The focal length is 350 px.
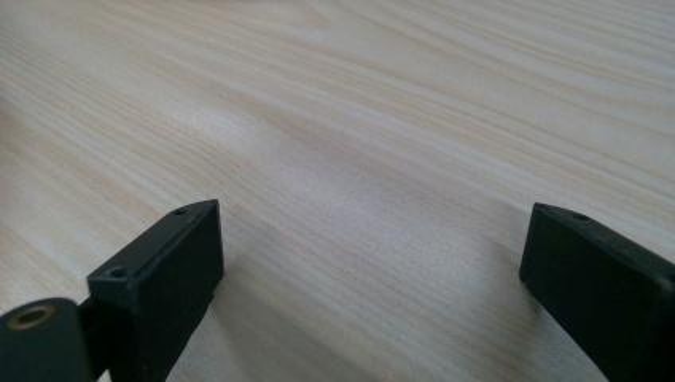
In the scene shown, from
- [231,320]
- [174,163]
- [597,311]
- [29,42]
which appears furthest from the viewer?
[29,42]

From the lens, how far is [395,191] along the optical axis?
112 mm

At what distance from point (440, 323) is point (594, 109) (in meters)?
0.102

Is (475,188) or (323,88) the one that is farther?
(323,88)

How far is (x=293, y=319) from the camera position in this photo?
0.305ft

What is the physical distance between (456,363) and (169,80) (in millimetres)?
138

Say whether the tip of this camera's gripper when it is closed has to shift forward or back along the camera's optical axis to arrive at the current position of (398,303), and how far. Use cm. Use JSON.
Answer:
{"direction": "back", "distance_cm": 1.7}

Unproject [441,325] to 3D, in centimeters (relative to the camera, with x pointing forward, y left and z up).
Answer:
(9.2, -2.8, -3.6)

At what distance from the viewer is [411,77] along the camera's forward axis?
0.135 meters

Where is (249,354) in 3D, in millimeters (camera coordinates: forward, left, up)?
(89, 23, -42)

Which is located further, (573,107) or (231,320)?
(573,107)

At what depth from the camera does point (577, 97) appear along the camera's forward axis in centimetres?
13.1

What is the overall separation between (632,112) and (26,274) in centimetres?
20.8

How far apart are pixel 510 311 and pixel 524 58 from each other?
10.4 cm

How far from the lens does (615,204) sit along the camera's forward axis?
10.9cm

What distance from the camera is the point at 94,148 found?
119 millimetres

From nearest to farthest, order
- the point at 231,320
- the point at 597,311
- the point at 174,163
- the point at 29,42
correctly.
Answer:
the point at 597,311 < the point at 231,320 < the point at 174,163 < the point at 29,42

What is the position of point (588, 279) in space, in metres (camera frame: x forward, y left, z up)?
(0.067, -0.049, -0.017)

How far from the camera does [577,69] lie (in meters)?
0.138

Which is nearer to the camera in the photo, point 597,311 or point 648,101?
point 597,311

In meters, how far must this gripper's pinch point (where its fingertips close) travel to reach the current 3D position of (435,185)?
0.025

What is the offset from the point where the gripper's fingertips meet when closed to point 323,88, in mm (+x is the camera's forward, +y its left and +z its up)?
(20, 14, 46)

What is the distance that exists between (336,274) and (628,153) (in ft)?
0.357

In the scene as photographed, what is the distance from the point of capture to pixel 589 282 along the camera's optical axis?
0.219ft

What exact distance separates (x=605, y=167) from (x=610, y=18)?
84 mm

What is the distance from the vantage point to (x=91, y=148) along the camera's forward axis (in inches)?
4.69

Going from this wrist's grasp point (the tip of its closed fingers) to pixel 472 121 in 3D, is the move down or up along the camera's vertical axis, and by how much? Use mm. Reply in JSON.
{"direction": "up", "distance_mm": 32}
